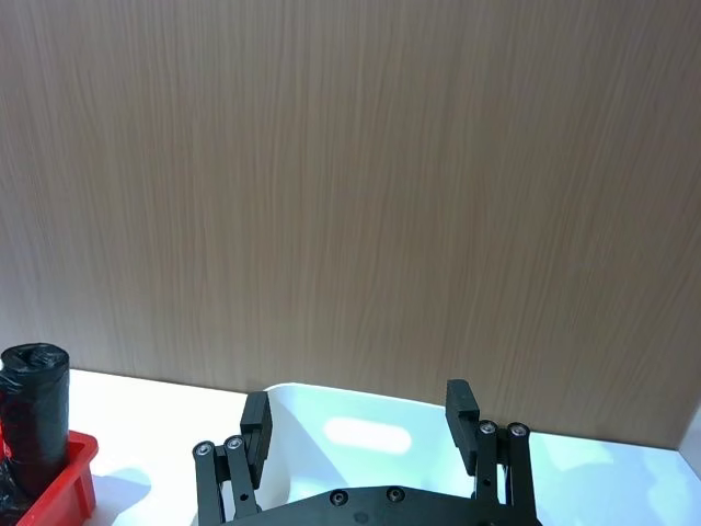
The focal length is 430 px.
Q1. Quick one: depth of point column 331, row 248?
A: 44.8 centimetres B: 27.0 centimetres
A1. A

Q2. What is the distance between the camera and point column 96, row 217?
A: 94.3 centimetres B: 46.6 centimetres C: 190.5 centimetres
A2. B

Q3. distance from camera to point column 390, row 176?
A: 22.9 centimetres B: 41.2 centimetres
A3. B

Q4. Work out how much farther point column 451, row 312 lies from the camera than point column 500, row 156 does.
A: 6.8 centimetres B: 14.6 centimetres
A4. A

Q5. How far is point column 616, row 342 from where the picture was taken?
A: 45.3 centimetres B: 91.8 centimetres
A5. A

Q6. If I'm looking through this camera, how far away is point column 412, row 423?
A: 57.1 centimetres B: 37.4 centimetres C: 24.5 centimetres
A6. B

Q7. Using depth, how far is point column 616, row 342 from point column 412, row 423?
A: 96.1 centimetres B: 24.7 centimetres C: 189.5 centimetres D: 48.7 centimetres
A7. B

